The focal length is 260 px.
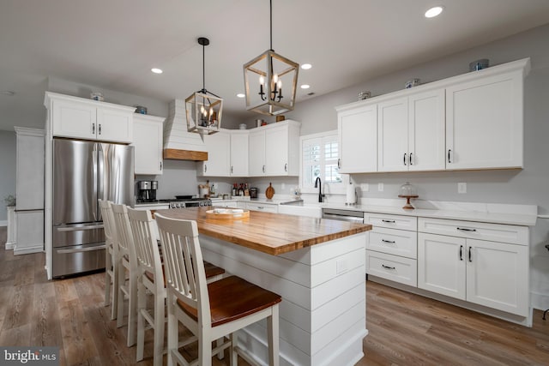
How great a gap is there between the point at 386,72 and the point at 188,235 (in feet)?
11.8

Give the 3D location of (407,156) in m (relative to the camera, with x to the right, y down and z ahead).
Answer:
(1.62, -0.32, 3.22)

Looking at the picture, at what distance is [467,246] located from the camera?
251cm

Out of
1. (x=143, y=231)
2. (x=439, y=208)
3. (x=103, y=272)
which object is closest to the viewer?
(x=143, y=231)

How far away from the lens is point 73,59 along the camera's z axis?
3221 mm

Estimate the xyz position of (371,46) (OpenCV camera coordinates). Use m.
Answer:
(1.08, -1.53, 2.96)

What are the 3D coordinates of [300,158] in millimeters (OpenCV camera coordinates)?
(491, -467, 4945)

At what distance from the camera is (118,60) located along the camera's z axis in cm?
328

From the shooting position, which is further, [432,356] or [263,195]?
[263,195]

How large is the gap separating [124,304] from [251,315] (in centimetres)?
204

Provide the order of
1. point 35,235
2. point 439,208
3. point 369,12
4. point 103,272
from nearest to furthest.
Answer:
point 369,12
point 439,208
point 103,272
point 35,235

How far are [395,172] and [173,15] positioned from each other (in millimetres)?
3114

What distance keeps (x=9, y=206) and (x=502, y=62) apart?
26.7 ft

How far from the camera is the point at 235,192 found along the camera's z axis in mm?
5836

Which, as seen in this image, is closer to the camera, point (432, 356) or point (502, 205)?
point (432, 356)

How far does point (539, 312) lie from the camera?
251cm

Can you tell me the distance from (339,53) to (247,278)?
8.93 ft

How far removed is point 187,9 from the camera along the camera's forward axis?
2342mm

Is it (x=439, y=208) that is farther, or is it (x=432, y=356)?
(x=439, y=208)

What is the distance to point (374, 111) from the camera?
3488 mm

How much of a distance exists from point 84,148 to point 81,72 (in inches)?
41.2

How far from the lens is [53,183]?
334cm

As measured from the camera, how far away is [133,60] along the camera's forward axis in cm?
329
